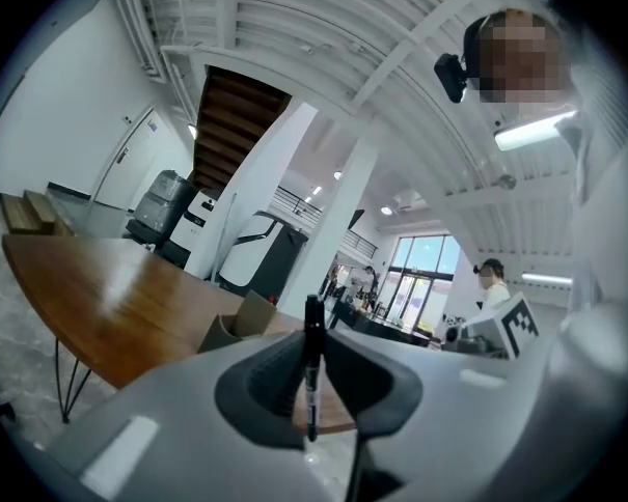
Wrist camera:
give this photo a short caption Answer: A gripper's view of a bright, white-walled room with a wooden table and people nearby.
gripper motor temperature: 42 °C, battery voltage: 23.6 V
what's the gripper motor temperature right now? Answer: The gripper motor temperature is 42 °C.
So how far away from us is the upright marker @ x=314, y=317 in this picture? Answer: About 0.10 m.
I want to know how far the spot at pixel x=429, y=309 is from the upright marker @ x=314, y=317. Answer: About 7.19 m.
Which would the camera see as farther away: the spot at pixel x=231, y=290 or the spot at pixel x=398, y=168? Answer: The spot at pixel x=398, y=168.
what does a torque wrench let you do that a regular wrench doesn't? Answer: It lets you tighten a bolt to a specific torque so it's neither too loose nor too tight.
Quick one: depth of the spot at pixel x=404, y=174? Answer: About 1.77 m.
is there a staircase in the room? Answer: Yes, there's a brown staircase going up toward the ceiling.
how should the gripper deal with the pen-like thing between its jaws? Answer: Hold it with a firm but gentle grip so it doesn't slip or tilt, and lower it slowly before letting go.
